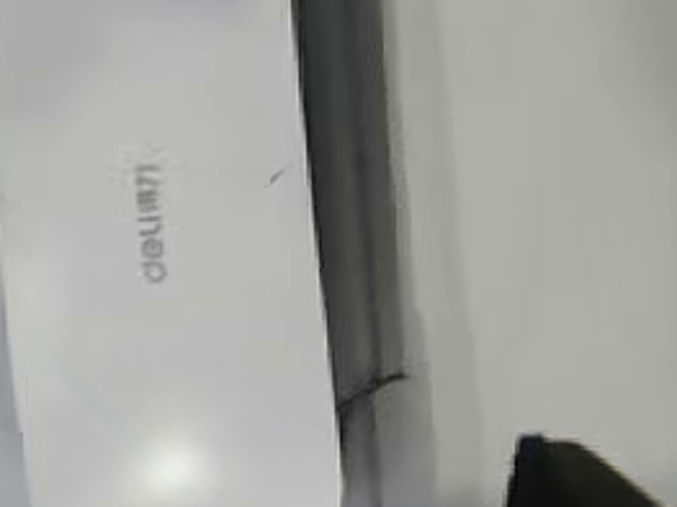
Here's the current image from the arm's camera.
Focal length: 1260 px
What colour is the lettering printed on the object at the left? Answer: The lettering is grey.
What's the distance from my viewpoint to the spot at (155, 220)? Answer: 23.2 cm from the camera.
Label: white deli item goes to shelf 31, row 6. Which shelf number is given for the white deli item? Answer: The white deli item goes to shelf 31.
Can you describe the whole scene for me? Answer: A smooth white object with the brand name "deli" printed sideways on it fills the left side. Next to it runs a dark grey strip with a thin dark line across it, and a pale, plain area lies to the right. A black shape pokes in at the bottom right corner, and the picture is rather blurry.
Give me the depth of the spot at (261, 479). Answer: It's 23.7 cm away.
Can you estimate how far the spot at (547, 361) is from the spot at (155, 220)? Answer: It comes to 9.1 cm.
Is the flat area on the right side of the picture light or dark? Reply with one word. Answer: Light
